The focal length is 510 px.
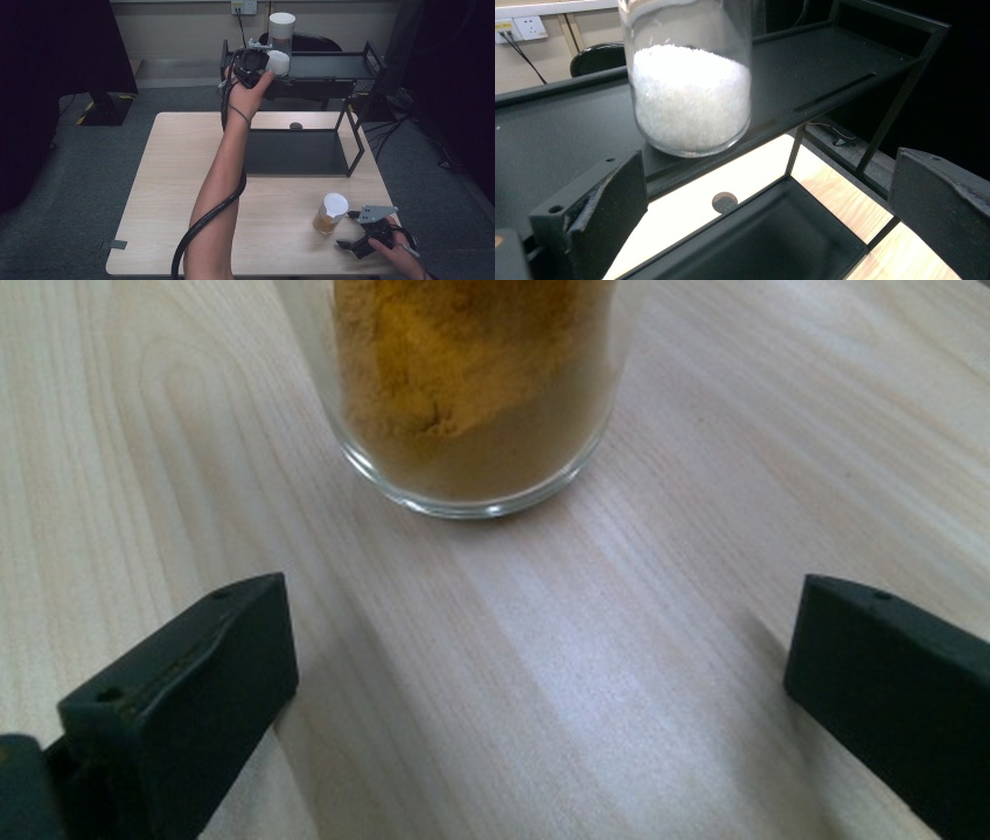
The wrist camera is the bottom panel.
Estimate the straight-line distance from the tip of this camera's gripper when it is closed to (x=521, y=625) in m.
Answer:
0.017

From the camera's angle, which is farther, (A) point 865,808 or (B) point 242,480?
(B) point 242,480

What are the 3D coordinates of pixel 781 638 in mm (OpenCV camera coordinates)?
(71, 20, 126)

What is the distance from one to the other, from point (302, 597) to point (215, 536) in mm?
32

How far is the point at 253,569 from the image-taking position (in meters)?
0.131

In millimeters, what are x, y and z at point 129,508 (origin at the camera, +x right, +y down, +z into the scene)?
(-101, -14, 139)

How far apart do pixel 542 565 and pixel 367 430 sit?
5.5 cm

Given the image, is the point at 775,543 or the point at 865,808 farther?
the point at 775,543

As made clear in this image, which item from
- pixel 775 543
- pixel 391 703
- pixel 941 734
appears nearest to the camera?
pixel 941 734

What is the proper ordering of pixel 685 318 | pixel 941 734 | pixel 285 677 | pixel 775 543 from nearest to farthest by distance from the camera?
pixel 941 734 < pixel 285 677 < pixel 775 543 < pixel 685 318

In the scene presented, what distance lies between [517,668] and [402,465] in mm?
55

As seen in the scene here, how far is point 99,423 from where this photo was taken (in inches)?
6.02

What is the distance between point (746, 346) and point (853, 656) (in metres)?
0.137

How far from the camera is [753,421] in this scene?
0.160 m

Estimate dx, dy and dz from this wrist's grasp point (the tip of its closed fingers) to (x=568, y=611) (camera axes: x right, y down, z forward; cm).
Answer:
(1.0, 0.7, 1.5)

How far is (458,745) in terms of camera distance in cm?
11.2

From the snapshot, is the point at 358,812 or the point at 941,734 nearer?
the point at 941,734

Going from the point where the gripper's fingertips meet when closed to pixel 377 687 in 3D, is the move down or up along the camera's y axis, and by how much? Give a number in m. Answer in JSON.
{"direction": "down", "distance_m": 0.023}

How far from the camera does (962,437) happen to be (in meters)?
0.159

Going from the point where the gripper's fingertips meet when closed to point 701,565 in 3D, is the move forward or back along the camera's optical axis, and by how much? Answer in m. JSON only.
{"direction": "forward", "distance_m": 0.022}

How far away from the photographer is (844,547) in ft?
0.454

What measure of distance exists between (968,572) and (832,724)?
91mm

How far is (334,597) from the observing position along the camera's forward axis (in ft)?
0.419

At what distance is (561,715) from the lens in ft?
0.379

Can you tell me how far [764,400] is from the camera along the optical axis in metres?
0.165

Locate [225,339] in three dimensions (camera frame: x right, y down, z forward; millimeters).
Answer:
(-92, -75, 172)

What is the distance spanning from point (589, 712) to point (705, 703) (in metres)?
0.028
